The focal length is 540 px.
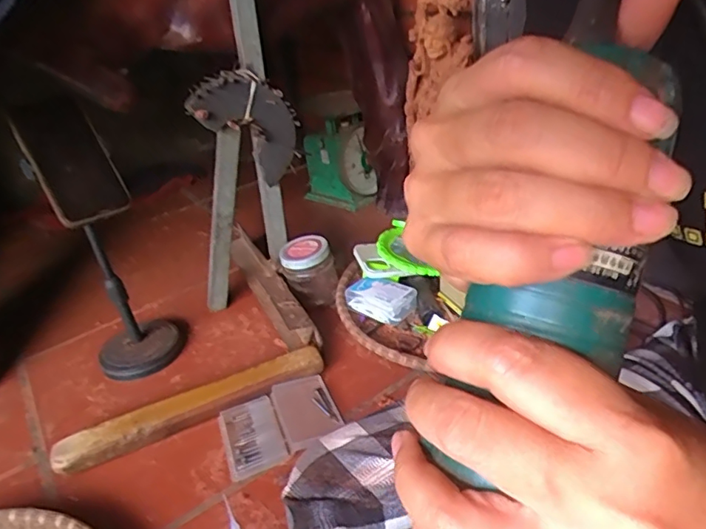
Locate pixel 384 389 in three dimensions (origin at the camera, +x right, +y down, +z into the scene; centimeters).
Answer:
(3.7, 14.8, 63.8)

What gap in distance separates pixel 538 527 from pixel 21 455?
25.42 inches

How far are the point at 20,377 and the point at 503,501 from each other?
0.76 meters

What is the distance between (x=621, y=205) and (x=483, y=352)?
0.06 m

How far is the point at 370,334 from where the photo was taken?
0.71 metres

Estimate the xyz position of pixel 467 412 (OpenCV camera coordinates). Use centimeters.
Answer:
(3.2, 4.1, 14.9)

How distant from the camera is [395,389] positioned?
25.10 inches

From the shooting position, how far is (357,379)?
2.170ft

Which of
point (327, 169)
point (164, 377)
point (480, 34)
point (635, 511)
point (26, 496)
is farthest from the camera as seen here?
point (327, 169)

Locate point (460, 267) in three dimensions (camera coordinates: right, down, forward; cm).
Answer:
(3.2, 0.1, 16.2)

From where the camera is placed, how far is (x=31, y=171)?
0.59 metres

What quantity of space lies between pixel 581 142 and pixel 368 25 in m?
0.71

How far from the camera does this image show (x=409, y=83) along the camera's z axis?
0.82 m

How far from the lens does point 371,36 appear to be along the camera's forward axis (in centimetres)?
79.4

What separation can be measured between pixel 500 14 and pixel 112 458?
757 millimetres

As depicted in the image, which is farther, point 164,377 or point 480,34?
point 480,34

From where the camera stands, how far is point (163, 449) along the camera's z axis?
599 millimetres

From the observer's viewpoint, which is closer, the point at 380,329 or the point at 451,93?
the point at 451,93

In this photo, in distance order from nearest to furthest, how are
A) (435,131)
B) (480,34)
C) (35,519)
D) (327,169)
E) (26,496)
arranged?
1. (435,131)
2. (35,519)
3. (26,496)
4. (480,34)
5. (327,169)

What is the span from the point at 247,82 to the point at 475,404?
1.894 ft

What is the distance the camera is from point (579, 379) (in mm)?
144

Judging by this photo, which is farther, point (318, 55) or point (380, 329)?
point (318, 55)

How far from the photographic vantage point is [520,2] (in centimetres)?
74.2
